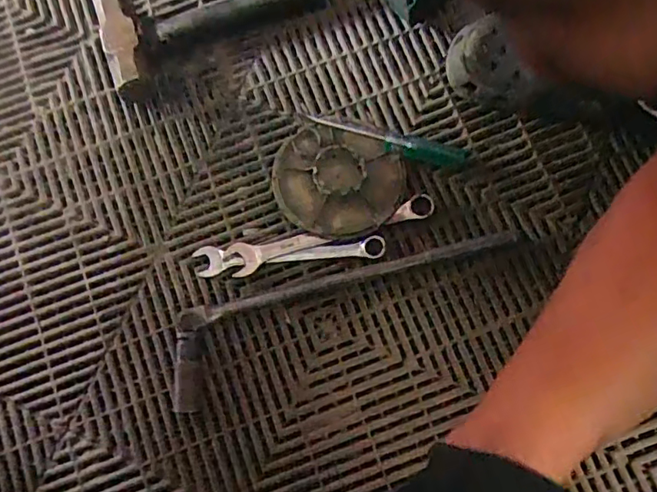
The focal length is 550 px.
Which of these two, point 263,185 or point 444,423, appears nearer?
point 444,423

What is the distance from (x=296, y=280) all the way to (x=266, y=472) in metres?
0.194

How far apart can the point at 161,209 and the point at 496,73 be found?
1.286 feet

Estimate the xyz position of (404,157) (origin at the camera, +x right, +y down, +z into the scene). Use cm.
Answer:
(8.2, -9.6, 59.8)

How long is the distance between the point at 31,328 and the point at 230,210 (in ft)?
0.789

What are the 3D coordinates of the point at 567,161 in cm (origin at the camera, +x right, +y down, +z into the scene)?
(26.0, -9.2, 60.1)

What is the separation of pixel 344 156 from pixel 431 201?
0.346 feet

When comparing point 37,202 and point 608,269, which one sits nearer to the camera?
point 608,269

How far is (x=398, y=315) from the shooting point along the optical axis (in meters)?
0.576

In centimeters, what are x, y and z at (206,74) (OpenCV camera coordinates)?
(-14.2, -19.9, 63.9)

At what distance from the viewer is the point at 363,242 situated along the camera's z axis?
22.88 inches

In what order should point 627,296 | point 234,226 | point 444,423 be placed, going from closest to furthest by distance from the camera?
point 627,296
point 444,423
point 234,226

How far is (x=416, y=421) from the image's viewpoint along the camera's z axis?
1.809 feet

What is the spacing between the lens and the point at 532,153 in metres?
0.604

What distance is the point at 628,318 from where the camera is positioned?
0.951ft

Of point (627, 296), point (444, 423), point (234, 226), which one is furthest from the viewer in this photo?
point (234, 226)

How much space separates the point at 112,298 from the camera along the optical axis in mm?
587

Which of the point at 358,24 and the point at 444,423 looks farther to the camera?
the point at 358,24

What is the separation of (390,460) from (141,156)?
42.1cm

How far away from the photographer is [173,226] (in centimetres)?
60.7

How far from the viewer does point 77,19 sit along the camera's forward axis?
674 millimetres

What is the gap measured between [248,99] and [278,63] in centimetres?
5.7

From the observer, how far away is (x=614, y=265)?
0.297m
